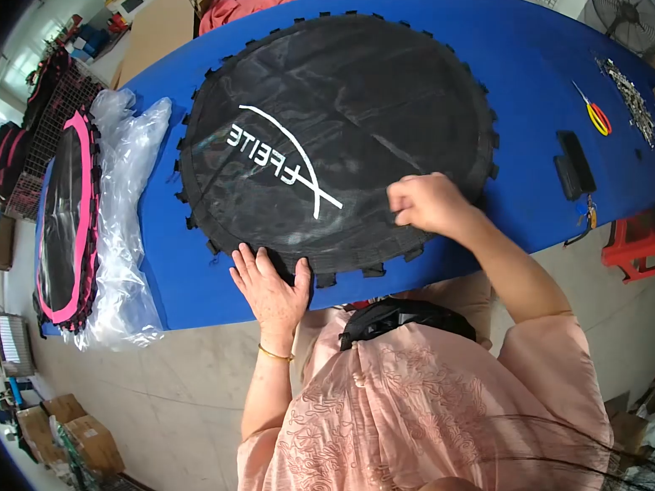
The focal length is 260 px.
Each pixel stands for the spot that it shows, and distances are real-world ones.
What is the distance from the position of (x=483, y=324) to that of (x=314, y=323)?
39.8 centimetres

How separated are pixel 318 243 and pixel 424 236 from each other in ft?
0.60

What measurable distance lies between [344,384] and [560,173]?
60.9cm

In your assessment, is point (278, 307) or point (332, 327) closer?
point (278, 307)

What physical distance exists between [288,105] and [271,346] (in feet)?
1.61

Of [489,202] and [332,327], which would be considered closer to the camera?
[489,202]

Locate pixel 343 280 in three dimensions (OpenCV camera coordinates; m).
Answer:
(0.027, 0.059, 0.432)

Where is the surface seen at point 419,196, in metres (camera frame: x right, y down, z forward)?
(0.128, -0.069, 0.345)

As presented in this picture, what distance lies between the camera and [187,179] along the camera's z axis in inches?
20.03

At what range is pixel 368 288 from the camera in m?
0.42

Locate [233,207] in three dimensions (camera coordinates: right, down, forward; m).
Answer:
(-0.189, -0.076, 0.489)

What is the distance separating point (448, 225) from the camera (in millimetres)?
324

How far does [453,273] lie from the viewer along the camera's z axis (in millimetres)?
405

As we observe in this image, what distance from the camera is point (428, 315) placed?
38.9cm

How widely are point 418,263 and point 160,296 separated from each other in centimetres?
55.3

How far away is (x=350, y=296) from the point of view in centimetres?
43.0

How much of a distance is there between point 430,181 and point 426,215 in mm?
50

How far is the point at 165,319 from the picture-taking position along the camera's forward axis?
0.48 metres

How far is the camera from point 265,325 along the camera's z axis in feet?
1.35

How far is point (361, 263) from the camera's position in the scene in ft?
1.43
